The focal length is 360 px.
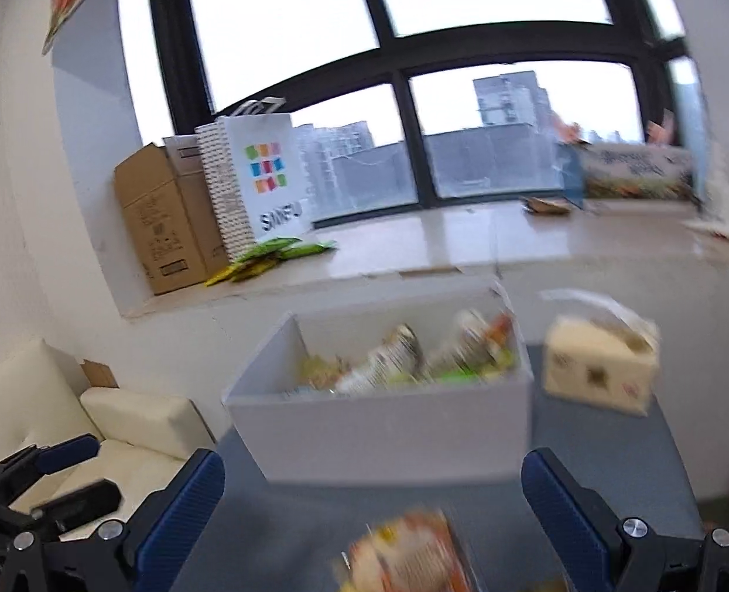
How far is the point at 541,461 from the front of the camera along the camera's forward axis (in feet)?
0.290

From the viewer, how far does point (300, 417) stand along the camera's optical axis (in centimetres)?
30.2

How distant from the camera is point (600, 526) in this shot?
0.056m

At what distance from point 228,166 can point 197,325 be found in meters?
0.402

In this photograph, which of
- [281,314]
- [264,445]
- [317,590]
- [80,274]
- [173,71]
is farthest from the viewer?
[173,71]

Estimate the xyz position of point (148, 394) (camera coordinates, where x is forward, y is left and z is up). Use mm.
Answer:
(904, 645, -269)

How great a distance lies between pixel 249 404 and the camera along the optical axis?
0.309 meters

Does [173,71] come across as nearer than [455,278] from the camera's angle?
No

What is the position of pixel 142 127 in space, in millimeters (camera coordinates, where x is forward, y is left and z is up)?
(884, 682, 555)

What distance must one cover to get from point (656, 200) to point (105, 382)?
170.1 cm

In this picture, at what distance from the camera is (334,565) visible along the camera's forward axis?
0.245 metres

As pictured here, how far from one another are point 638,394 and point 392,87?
0.953m

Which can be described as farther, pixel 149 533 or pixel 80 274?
pixel 80 274

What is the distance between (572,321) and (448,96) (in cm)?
79.7

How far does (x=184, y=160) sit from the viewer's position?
2.536 feet

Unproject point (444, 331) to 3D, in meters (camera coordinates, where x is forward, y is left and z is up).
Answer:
(0.459, -0.104, -0.044)

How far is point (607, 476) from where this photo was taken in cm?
25.0

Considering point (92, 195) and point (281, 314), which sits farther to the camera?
point (92, 195)

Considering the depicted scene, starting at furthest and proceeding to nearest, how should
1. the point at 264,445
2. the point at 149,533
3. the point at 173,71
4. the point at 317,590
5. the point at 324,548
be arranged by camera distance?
the point at 173,71 > the point at 264,445 > the point at 324,548 > the point at 317,590 > the point at 149,533

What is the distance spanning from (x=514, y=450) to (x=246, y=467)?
310 mm

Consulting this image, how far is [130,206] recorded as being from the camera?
804 millimetres

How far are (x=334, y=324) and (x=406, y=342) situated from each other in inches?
4.21

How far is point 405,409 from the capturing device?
0.907ft
